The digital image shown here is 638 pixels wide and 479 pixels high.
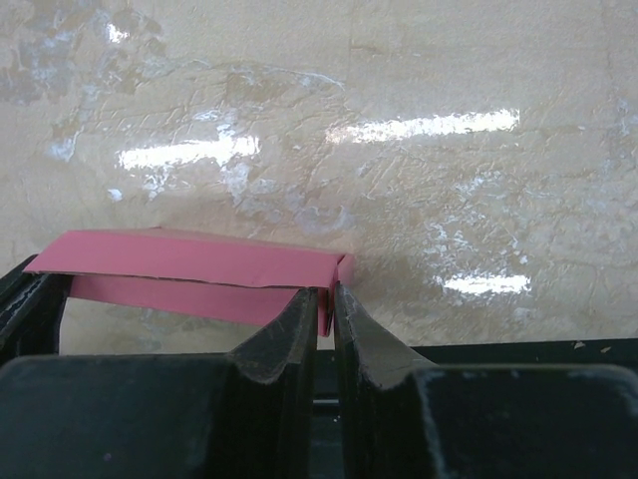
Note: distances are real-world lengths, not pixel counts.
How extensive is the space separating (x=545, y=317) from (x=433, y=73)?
0.501 ft

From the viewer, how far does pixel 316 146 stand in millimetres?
231

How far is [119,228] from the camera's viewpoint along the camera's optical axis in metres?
0.254

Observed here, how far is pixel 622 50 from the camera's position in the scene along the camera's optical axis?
204mm

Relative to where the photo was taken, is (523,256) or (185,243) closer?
(185,243)

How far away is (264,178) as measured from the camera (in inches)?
9.35

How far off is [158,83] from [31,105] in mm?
91

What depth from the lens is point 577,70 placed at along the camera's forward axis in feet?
0.680

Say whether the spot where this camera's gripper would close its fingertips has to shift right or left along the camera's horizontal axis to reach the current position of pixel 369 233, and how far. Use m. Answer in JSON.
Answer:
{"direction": "right", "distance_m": 0.026}

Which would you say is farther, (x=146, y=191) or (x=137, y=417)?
(x=146, y=191)

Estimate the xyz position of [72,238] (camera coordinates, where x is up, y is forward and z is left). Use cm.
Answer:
(0.3, 17.8, 11.6)

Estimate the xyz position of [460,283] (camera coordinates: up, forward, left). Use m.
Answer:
(-0.022, 0.228, -0.077)

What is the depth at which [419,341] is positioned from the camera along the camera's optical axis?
23.5cm

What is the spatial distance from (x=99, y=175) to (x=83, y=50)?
0.257ft

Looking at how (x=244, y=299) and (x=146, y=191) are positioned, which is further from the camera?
(x=146, y=191)

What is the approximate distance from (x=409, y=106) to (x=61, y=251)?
0.190 metres

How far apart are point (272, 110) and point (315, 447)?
210 mm

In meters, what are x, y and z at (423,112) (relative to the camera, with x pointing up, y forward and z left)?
(0.075, 0.221, -0.054)

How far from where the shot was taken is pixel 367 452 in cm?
6.3

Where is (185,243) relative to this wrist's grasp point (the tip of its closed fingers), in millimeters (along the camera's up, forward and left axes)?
(19, 26, 62)

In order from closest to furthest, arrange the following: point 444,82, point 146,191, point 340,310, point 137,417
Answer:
point 137,417
point 340,310
point 444,82
point 146,191

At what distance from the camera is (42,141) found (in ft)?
0.838

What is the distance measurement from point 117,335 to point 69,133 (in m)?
0.137

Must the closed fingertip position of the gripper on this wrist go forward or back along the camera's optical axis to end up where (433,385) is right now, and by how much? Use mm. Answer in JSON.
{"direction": "back", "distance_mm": 117}

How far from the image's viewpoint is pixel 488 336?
229mm

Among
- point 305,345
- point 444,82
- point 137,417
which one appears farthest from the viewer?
point 444,82

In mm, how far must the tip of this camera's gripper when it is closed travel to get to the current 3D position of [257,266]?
32
